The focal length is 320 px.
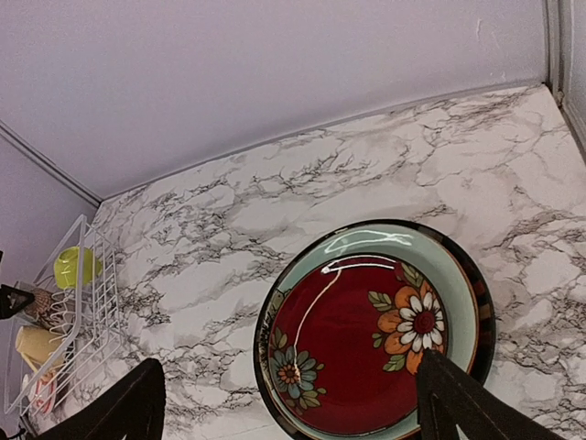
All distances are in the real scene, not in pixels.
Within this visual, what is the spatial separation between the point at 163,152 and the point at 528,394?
0.73 m

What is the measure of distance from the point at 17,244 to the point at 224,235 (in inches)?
27.82

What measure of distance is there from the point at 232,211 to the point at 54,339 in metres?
0.47

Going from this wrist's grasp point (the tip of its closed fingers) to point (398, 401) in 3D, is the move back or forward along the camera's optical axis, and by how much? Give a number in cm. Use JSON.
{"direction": "forward", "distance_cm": 10.4}

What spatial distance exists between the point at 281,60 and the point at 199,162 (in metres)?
0.32

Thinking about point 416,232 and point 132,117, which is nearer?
point 416,232

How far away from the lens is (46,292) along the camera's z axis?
0.53 m

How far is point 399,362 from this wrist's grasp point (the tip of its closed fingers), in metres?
0.16

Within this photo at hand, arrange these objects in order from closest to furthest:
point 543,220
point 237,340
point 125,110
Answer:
point 543,220 → point 237,340 → point 125,110

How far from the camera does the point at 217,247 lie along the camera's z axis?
46.7 cm

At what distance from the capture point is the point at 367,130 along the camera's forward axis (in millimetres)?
430

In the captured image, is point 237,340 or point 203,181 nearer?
point 237,340

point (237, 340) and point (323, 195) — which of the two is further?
point (323, 195)

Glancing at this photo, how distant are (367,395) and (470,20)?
42.9cm

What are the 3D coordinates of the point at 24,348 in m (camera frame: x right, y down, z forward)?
(-0.528, 0.265, 0.447)

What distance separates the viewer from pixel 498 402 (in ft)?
0.19

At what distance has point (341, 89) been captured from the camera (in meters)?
0.44

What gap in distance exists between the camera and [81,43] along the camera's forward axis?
416 millimetres

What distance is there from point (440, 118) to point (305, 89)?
207 mm

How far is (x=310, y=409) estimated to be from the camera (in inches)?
9.01

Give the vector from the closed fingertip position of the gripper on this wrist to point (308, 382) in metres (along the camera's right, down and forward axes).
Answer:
(0.019, 0.090, 0.154)

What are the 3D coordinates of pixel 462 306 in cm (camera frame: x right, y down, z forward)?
(13.6, 6.8, 21.0)

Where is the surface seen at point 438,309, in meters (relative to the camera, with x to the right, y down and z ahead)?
(0.117, 0.070, 0.215)

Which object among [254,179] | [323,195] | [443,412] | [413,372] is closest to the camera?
[443,412]

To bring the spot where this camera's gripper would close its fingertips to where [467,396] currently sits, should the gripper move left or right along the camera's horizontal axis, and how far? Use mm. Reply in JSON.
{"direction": "right", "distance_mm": 46}

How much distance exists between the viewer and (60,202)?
821 mm

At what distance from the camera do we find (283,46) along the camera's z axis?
1.302 feet
